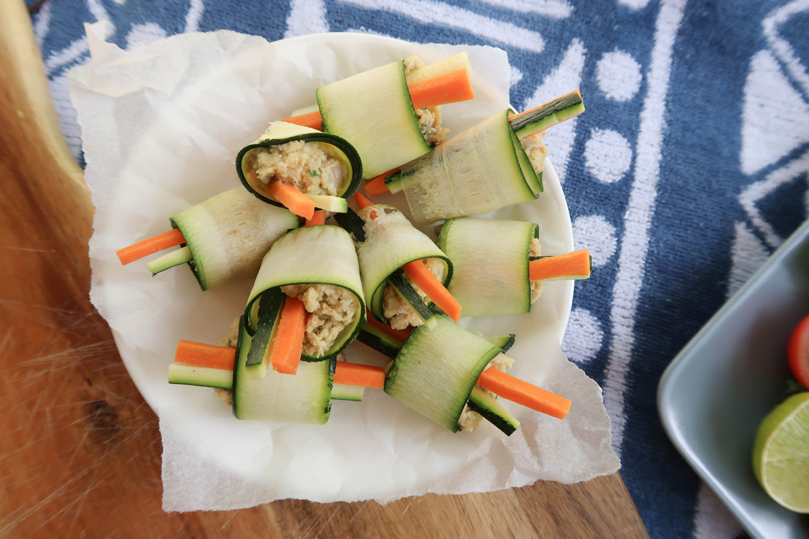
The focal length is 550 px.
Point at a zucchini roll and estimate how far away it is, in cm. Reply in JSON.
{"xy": [273, 385], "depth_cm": 22.5}
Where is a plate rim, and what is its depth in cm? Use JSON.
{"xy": [551, 190], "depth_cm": 24.7}
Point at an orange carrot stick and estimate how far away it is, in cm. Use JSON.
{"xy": [523, 393], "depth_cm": 22.9}
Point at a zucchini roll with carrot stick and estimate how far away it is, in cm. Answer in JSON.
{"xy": [480, 164], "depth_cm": 23.4}
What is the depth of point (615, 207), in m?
0.33
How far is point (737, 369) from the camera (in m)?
0.32
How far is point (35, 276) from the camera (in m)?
0.25
